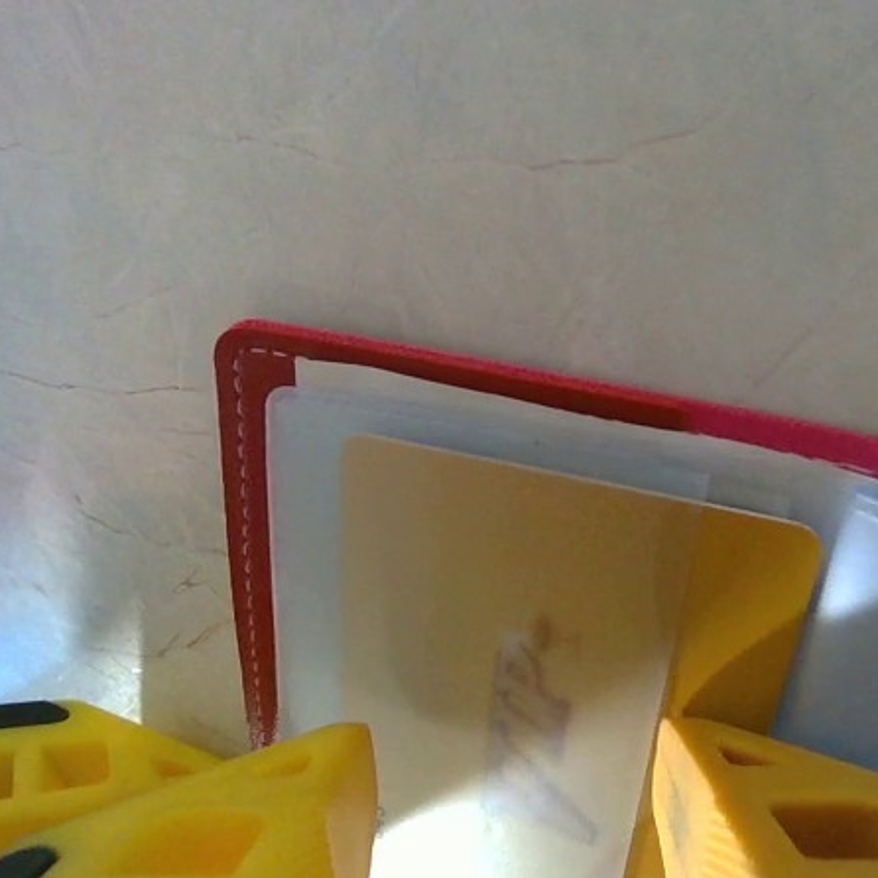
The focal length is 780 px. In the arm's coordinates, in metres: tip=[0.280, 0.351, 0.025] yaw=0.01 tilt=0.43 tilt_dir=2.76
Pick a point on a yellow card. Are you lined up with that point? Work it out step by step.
Yellow card: at (530, 628)
Going straight down, the gripper lands at: (532, 734)
Offset right in the image ≈ 0.000 m
Offset up in the image ≈ 0.015 m
Image right, in the arm's axes = (cos(yaw), sin(yaw)) = (cos(0.01), sin(0.01)) = (1.000, 0.010)
Image up, in the arm's axes = (-sin(yaw), cos(yaw)) = (-0.010, 1.000)
Move = offset right × image right + offset up × image up = 0.000 × (1.000, 0.010) + 0.015 × (-0.010, 1.000) = (0.000, 0.015) m
New position = tip + move = (0.280, 0.351) + (0.000, 0.015) = (0.280, 0.366) m
Length of the move = √(0.000² + 0.015²) = 0.015 m
Lined up (within 0.02 m)? 0.015 < 0.02, so yes
